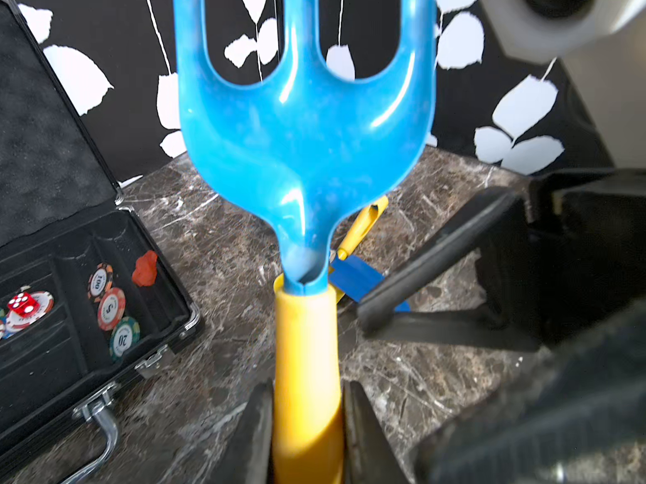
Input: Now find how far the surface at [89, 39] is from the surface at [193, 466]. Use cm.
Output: 48.7
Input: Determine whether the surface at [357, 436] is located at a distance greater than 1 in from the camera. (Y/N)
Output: Y
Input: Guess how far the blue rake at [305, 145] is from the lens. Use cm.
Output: 7.5
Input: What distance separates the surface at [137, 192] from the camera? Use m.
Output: 0.424
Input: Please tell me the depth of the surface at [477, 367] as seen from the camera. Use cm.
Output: 28.0
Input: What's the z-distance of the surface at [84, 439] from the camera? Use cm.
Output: 22.4
